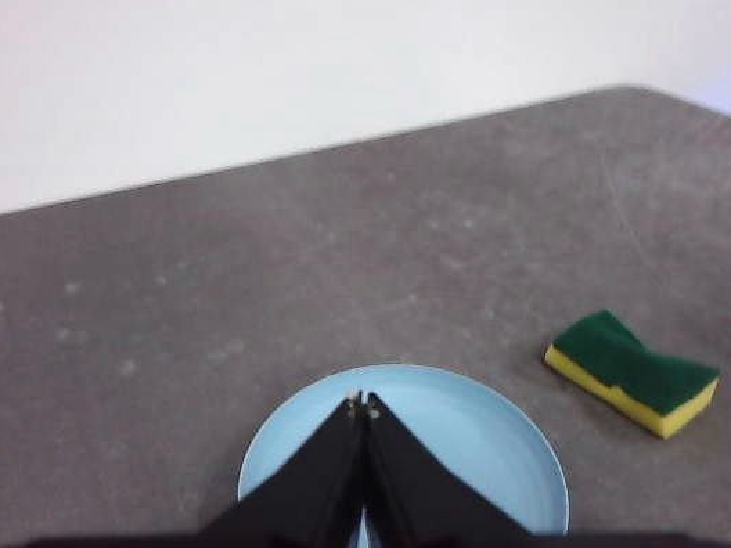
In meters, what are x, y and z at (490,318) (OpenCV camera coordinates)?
(0.112, 0.040, 0.562)

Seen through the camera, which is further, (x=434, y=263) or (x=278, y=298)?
(x=434, y=263)

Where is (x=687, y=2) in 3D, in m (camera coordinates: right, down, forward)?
(0.529, -0.447, 1.050)

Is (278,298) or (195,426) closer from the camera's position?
(195,426)

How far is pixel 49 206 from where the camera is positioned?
2.384ft

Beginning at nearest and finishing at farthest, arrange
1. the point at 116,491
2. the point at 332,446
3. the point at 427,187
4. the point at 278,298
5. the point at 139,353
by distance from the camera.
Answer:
the point at 332,446 < the point at 116,491 < the point at 139,353 < the point at 278,298 < the point at 427,187

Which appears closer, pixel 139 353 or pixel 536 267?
pixel 139 353

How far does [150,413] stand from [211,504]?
10.0cm

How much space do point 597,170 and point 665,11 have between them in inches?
16.08

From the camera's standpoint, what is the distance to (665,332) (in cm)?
54.9

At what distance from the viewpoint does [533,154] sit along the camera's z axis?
862 mm

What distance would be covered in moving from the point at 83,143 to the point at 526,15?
2.051 feet

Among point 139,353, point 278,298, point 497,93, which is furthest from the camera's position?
point 497,93

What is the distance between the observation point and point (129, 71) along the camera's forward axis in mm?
699

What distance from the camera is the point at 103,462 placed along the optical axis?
0.425m

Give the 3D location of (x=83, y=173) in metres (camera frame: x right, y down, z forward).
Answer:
(-0.324, -0.116, 0.729)

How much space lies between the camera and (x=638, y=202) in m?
0.748

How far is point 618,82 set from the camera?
107.0 centimetres

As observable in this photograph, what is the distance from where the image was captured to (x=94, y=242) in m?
0.663

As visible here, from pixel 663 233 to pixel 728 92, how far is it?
70.4cm

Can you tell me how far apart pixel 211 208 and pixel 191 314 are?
20.2 cm

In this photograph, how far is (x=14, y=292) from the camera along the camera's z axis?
1.929ft

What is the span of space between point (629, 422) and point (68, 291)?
498mm
